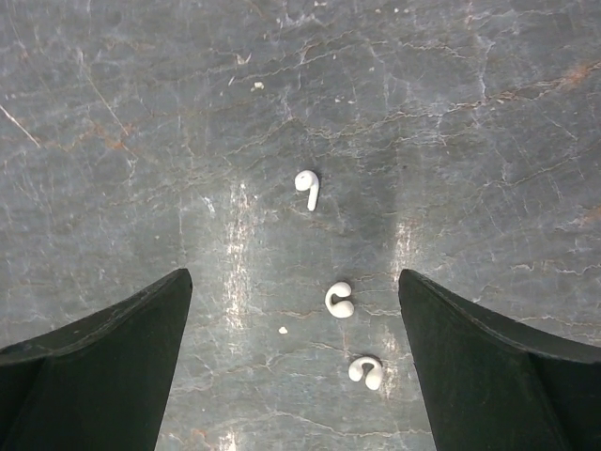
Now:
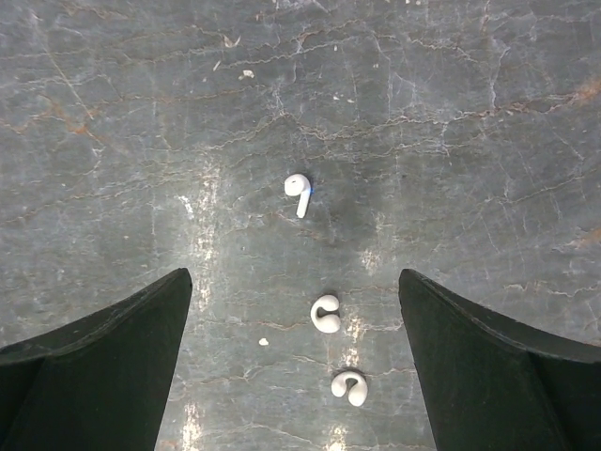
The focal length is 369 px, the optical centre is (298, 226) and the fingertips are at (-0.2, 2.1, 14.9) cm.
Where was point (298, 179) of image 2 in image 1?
[307, 174]
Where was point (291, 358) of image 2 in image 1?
[309, 345]
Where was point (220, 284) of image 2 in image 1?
[241, 276]
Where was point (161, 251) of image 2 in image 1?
[187, 248]
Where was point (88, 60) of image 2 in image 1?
[124, 85]
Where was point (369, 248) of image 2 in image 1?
[376, 236]
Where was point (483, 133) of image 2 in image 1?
[476, 122]
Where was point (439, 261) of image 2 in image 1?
[445, 245]
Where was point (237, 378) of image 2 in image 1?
[259, 366]
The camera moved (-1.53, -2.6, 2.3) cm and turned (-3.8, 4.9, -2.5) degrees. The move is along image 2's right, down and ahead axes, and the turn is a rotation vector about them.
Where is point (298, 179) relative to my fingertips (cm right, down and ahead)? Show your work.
Same point in image 1: (307, 174)
Lens distortion: small
With the camera's turn undone = (307, 174) rotated by (3.8, -4.9, 2.5) degrees = (278, 148)
Shift in y = 148 - 179 = -31 px
Pixels from centre = 148 - 226 = -78 px
Depth = (focal length * move down - pixels from centre * move ahead) / shift = (369 * (-2.6) - (-78) * 2.3) / (-31) = (-959.4 - (-179.4)) / (-31) = -780 / (-31) = 25.2 cm
Right of the camera = (x - centre x) * depth / focal length = (298 - 298) * 25.2 / 369 = 0.0 cm
Down from the camera = (y - centre y) * depth / focal length = (179 - 226) * 25.2 / 369 = -3.2 cm
Offset = (right, down, depth) - fingertips = (0.0, -3.2, 25.2) - (-0.2, 2.1, 14.9) = (0.2, -5.3, 10.3) cm
Between the fingers? no
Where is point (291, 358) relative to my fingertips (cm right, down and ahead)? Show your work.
Same point in image 1: (309, 345)
Lens distortion: small
With the camera's turn undone = (309, 345) rotated by (3.8, -4.9, 2.5) degrees = (273, 318)
Shift in y = 318 - 358 = -40 px
Pixels from centre = 318 - 226 = 92 px
Depth = (focal length * move down - pixels from centre * move ahead) / shift = (369 * (-2.6) - 92 * 2.3) / (-40) = (-959.4 - 211.6) / (-40) = -1171 / (-40) = 29.3 cm
Right of the camera = (x - centre x) * depth / focal length = (291 - 298) * 29.3 / 369 = -0.6 cm
Down from the camera = (y - centre y) * depth / focal length = (358 - 226) * 29.3 / 369 = 10.5 cm
Offset = (right, down, depth) - fingertips = (-0.6, 10.5, 29.3) - (-0.2, 2.1, 14.9) = (-0.4, 8.4, 14.4) cm
Between the fingers? no
